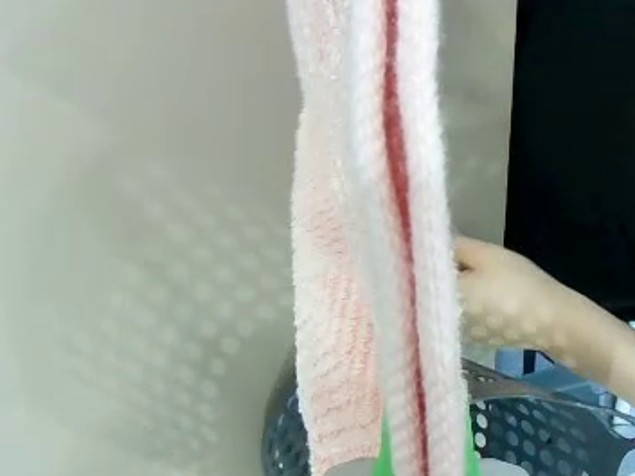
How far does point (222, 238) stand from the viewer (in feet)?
1.65

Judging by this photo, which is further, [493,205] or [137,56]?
[493,205]

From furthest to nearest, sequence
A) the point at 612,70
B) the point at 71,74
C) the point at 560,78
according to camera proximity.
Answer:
the point at 560,78, the point at 612,70, the point at 71,74

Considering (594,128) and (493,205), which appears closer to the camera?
(594,128)

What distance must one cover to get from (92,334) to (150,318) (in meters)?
0.05

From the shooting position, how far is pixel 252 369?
0.53 meters

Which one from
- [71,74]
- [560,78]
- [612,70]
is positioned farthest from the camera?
[560,78]

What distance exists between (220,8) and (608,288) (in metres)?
0.41

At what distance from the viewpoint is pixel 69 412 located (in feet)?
1.59

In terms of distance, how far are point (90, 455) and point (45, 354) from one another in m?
0.09

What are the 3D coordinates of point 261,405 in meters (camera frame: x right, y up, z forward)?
(-0.049, -0.141, 0.539)

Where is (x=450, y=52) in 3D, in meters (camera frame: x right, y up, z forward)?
(0.112, 0.161, 0.539)

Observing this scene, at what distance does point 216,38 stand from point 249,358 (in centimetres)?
25.4

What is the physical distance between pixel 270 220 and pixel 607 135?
0.28 m

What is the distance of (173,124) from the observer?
47.3 cm

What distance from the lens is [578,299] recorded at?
1.379 feet

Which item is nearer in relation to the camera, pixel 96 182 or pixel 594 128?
pixel 96 182

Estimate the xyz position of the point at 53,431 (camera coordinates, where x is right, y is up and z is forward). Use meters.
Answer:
(-0.216, -0.153, 0.482)

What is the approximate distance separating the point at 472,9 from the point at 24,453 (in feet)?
1.74

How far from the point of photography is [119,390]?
1.625 ft

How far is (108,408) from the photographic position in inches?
19.49

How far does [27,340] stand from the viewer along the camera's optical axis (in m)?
0.46

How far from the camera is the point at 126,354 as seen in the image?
49.2 centimetres
